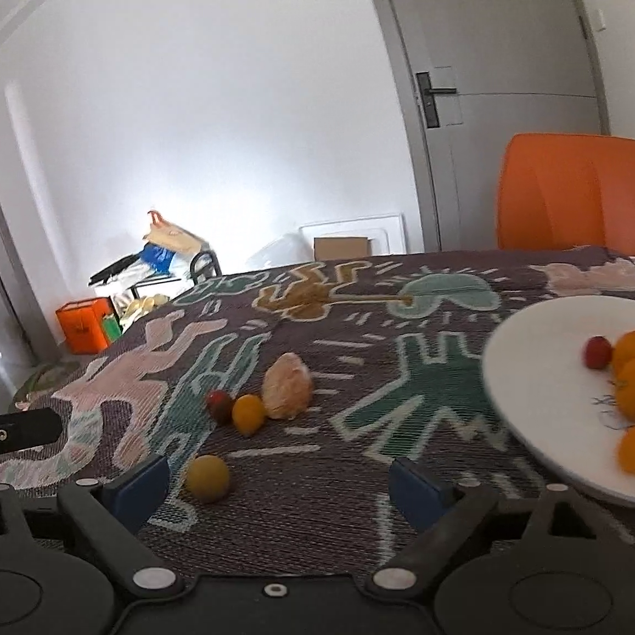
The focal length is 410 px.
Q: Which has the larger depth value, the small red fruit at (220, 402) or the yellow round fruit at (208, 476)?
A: Between the yellow round fruit at (208, 476) and the small red fruit at (220, 402), the one that lies farther from the camera is the small red fruit.
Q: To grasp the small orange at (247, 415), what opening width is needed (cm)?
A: To fit around the small orange at (247, 415), the fingers should spread 2.5 cm.
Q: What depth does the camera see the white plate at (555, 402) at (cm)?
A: The white plate at (555, 402) appears at a camera distance of 21.2 cm.
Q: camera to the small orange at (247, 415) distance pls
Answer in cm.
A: In this image, the depth of the small orange at (247, 415) is roughly 27.7 cm.
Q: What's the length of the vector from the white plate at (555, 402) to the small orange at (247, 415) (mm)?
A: The distance of the white plate at (555, 402) from the small orange at (247, 415) is about 205 mm.
